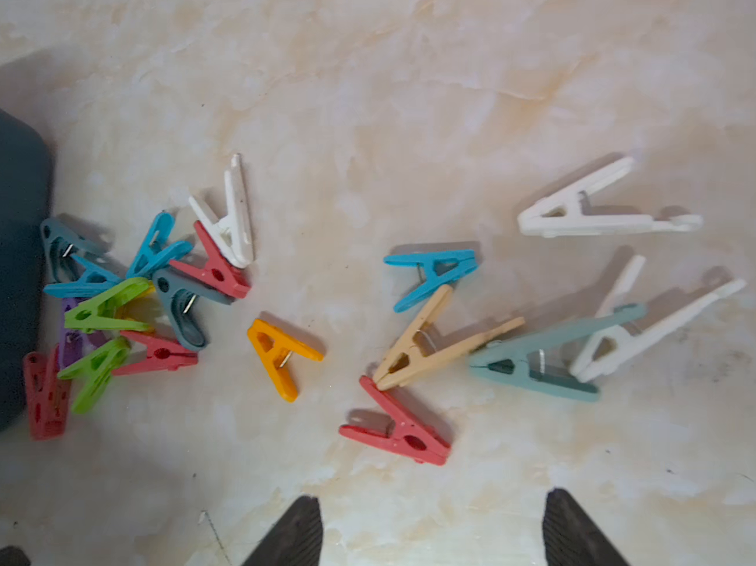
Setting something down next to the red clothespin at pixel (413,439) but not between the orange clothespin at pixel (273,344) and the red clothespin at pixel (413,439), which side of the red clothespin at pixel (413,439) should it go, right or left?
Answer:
right
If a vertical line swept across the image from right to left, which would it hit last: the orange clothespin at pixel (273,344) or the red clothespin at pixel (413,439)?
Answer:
the orange clothespin
